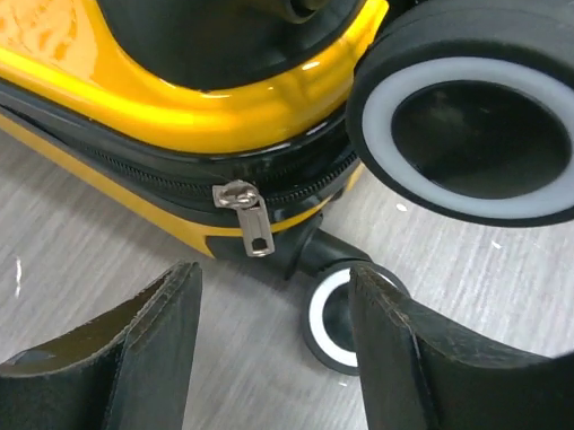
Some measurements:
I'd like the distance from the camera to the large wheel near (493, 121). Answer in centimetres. ~7.8 cm
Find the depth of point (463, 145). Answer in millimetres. ~86 mm
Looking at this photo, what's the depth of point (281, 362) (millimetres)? ~242 mm
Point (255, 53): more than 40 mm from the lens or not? yep
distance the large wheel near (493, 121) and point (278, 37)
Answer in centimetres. ~5.8 cm
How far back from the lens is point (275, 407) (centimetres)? ~23.3 cm
